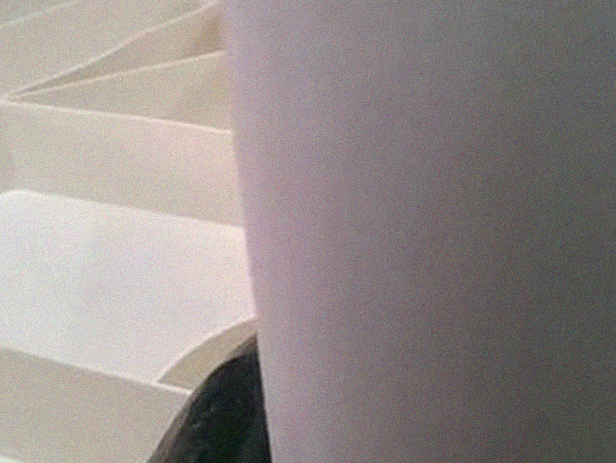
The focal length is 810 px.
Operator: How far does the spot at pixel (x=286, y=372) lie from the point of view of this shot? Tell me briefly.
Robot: The distance from the camera to the spot at pixel (x=286, y=372) is 57 millimetres.
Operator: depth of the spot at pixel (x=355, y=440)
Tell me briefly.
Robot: The camera is separated from the spot at pixel (x=355, y=440) by 53 millimetres.
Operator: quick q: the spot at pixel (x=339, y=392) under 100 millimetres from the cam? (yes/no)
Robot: yes
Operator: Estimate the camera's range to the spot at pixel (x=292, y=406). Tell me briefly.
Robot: Looking through the camera, the spot at pixel (x=292, y=406) is about 57 millimetres away.
